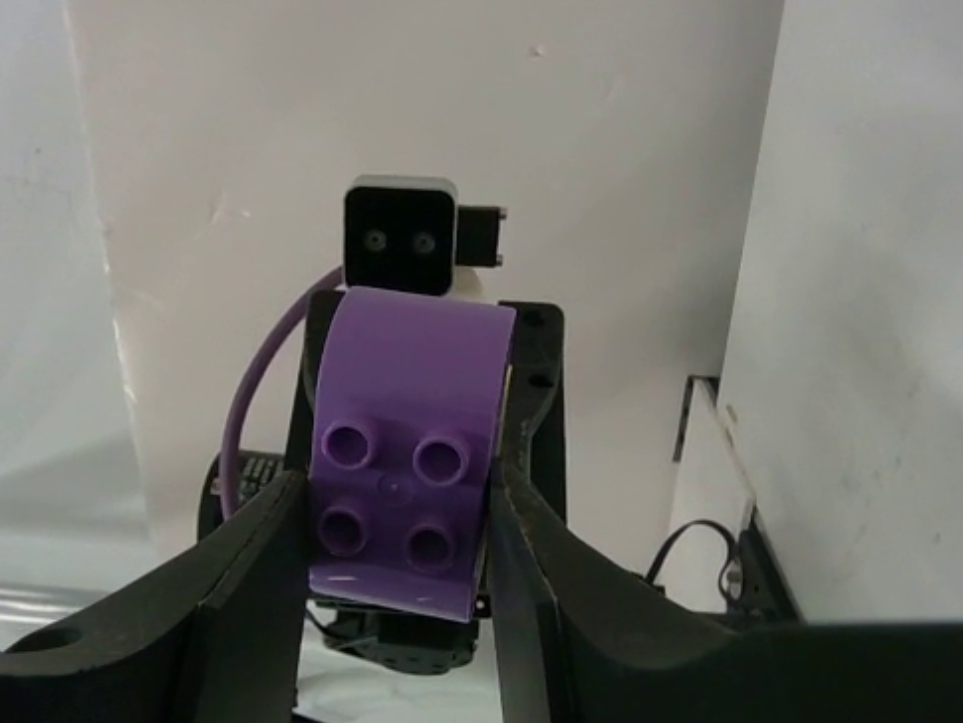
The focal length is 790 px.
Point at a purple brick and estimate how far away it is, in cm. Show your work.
Location: (410, 394)
Endpoints: (379, 604), (423, 296)
Span in pixels = sqrt((423 - 379)**2 + (604 - 296)**2) = 311 px
True span ~ 5.6 cm
Distance = focal length * true span / span in pixels = 790 * 5.6 / 311 = 14.2 cm
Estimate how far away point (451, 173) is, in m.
0.659
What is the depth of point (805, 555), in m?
0.443
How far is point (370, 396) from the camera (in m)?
0.135
